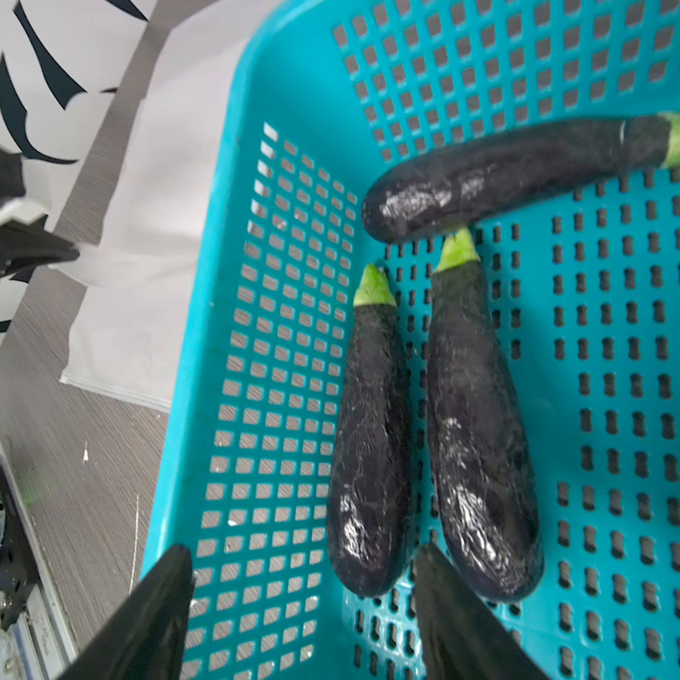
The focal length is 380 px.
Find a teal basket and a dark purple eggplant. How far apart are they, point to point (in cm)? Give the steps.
Teal basket: pixel (676, 287), depth ≈ 16.2 cm
Dark purple eggplant: pixel (370, 468), depth ≈ 17.5 cm
Offset in the image plane ≈ 14.9 cm
Depth offset = 17.5 - 16.2 = 1.3 cm
Straight-line distance = √(offset in the image plane² + depth offset²) = √(14.9² + 1.3²) = 15.0 cm
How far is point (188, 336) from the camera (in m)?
0.170
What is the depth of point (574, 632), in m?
0.154
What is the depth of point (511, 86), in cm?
18.9
